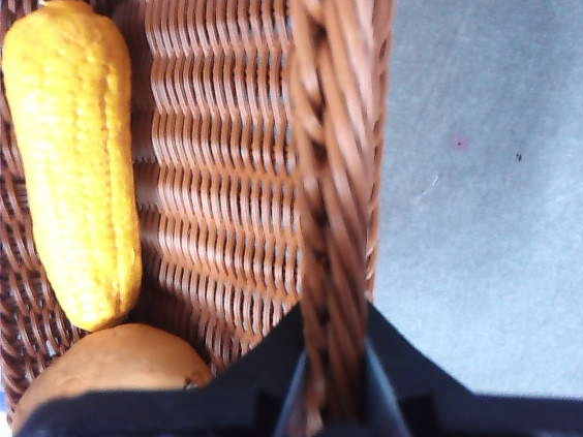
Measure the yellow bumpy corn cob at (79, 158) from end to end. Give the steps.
Physical size ≈ 13.5 cm
Edge pixels: (56, 0), (104, 326)
Apparent size = √((104 - 56)² + (326 - 0)²) = 330 px
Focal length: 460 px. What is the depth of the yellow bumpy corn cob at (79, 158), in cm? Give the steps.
Distance from the camera = focal length · physical size / apparent size = 460 · 13.5 / 330 = 18.8 cm
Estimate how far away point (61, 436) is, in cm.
5.3
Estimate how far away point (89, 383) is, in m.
0.176
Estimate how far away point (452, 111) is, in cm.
29.9
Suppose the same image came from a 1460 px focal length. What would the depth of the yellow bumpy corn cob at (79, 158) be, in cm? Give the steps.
Distance from the camera = focal length · physical size / apparent size = 1460 · 13.5 / 330 = 59.7 cm
